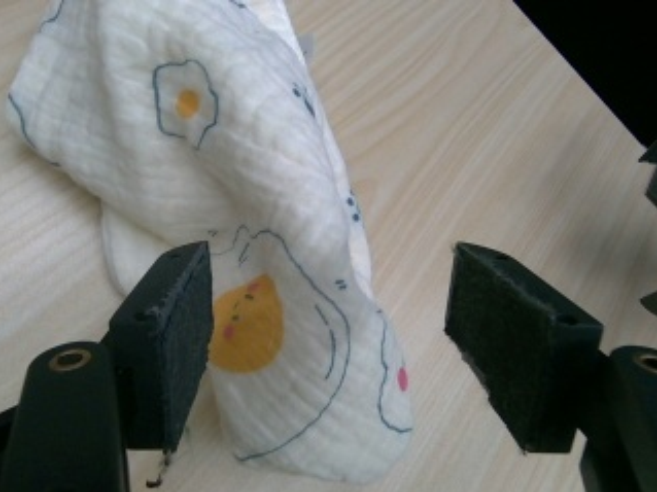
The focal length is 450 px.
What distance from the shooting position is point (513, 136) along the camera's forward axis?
29.6 centimetres

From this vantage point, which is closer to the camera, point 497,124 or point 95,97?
point 95,97

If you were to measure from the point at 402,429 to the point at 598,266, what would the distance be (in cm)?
20.5

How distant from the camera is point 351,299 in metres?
0.127

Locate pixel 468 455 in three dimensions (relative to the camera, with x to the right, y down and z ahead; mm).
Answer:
(64, 97, 210)

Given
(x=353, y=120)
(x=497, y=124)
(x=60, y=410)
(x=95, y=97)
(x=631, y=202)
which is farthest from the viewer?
(x=631, y=202)

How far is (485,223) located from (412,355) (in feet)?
0.307

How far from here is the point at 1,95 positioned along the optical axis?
0.169 meters

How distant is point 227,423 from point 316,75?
184 millimetres

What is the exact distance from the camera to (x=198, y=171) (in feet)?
0.493

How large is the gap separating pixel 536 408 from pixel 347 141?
182 millimetres

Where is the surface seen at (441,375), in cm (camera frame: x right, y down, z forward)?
(5.3, 6.2, 21.8)

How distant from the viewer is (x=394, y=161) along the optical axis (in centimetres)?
24.7

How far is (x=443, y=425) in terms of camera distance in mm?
210

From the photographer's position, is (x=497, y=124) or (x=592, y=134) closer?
(x=497, y=124)

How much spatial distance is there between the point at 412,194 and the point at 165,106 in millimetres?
144

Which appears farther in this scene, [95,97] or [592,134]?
[592,134]

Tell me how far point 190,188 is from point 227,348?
2.29 inches

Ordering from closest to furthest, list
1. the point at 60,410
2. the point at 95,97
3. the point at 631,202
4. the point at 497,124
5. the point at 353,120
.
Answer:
the point at 60,410 → the point at 95,97 → the point at 353,120 → the point at 497,124 → the point at 631,202

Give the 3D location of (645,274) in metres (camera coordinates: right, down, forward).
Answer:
(0.208, 0.019, 0.310)

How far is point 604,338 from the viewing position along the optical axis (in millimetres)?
274

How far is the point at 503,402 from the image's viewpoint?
0.086 m

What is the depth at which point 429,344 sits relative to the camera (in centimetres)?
22.0
